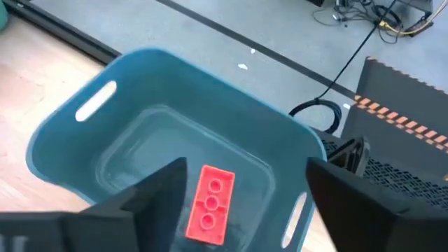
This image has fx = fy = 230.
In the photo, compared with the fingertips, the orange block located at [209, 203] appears lower.
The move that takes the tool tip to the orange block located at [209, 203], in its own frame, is 2.4 cm left, 7.3 cm down and 6.2 cm forward.
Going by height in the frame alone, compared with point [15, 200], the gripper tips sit higher.
